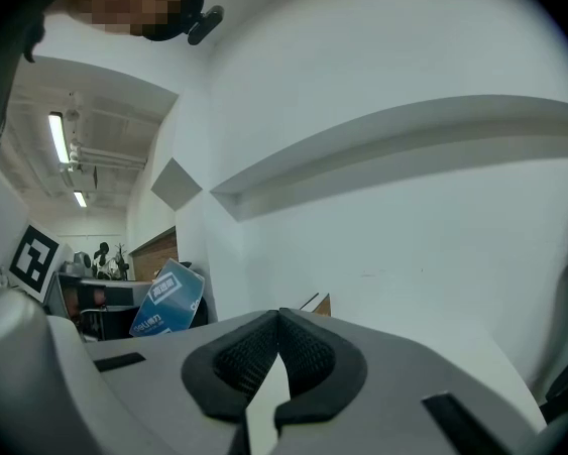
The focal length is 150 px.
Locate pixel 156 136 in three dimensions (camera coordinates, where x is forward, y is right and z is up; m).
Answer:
(1.679, -1.869, 1.364)

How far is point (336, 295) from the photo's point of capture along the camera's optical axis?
19.73 inches

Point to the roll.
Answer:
(166, 299)

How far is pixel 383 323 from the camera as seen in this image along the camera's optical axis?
0.406 metres

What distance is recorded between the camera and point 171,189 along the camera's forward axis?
691mm

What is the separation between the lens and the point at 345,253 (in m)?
0.491

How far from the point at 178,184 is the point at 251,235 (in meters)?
0.452

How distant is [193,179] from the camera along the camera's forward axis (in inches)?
23.97

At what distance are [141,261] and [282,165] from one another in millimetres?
3634

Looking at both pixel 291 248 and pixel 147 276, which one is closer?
pixel 291 248

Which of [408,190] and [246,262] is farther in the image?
[246,262]

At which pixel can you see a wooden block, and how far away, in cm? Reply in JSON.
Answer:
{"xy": [321, 304], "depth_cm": 45.0}

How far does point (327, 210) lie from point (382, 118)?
33.2 centimetres

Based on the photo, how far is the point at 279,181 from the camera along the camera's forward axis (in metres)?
0.639

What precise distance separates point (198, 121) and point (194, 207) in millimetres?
463

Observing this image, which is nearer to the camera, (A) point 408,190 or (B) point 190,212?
(A) point 408,190

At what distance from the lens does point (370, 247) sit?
44.8 cm

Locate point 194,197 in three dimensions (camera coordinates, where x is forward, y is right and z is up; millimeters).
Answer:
(691, -447, 154)

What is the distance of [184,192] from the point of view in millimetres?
687
